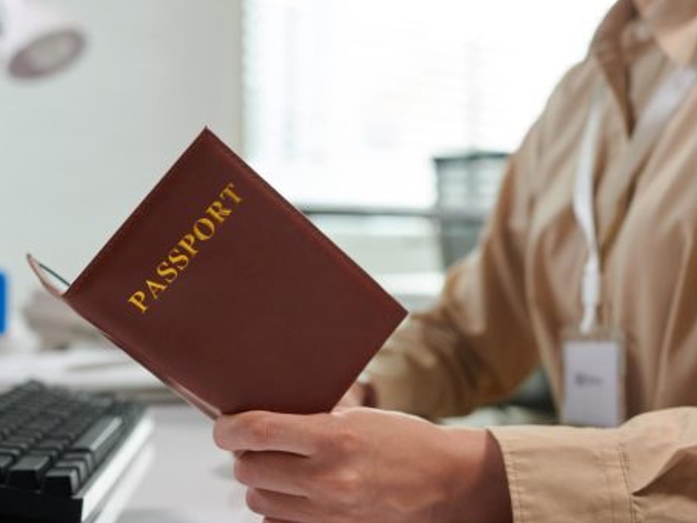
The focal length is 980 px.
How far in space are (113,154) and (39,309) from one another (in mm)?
1628

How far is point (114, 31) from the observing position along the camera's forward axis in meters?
3.14

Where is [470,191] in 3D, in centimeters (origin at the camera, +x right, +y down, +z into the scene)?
(29, -17, 233)

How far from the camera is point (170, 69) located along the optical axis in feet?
10.8

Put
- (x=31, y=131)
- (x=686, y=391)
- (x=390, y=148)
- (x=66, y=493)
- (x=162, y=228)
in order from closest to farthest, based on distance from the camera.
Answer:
(x=162, y=228) < (x=66, y=493) < (x=686, y=391) < (x=31, y=131) < (x=390, y=148)

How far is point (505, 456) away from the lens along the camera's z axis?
0.61 m

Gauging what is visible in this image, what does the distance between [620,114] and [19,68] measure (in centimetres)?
127

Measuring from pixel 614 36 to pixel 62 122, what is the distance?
2212mm

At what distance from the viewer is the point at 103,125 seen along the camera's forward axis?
10.2 ft

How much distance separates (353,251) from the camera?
4.04 meters

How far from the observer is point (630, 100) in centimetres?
111

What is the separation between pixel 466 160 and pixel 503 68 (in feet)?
7.67

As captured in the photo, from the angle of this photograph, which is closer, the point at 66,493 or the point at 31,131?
the point at 66,493

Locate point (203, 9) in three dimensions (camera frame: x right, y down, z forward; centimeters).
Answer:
(-50, -88, 335)

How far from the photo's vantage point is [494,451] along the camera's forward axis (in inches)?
24.5

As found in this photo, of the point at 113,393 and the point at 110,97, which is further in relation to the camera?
the point at 110,97

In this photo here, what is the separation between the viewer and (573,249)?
44.9 inches

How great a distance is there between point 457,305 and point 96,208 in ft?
6.65

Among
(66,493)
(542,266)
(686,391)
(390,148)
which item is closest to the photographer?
(66,493)

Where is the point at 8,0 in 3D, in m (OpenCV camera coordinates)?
(-0.65, -0.50, 1.84)

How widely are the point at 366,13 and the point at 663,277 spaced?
10.4 ft

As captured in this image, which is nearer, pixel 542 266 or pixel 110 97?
pixel 542 266

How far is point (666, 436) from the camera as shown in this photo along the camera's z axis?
635 millimetres
